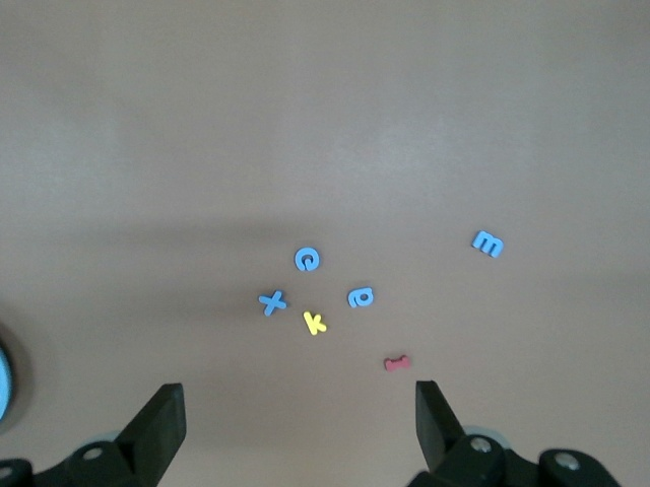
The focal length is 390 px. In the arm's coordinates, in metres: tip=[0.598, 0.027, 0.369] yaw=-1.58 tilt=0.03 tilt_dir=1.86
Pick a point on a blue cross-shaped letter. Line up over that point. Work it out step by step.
Blue cross-shaped letter: at (274, 301)
Where the gripper would land: (324, 255)
Error right in the picture ≈ -0.067 m
Error up in the picture ≈ -0.060 m
Picture right, in the arm's axes = (cos(yaw), sin(yaw)) = (cos(-1.58), sin(-1.58)) = (-0.009, -1.000)
Picture up, in the arm's axes = (-sin(yaw), cos(yaw)) = (1.000, -0.009)
Move = error right × picture right + error up × picture up = -0.067 × (-0.009, -1.000) + (-0.060) × (1.000, -0.009) = (-0.059, 0.068) m
New position = tip + move = (0.598, 0.027) + (-0.059, 0.068) = (0.539, 0.095) m
Distance to move = √((-0.059)² + 0.068²) = 0.090 m
Lined up already (within 0.02 m)? 0.090 ≥ 0.02, so no
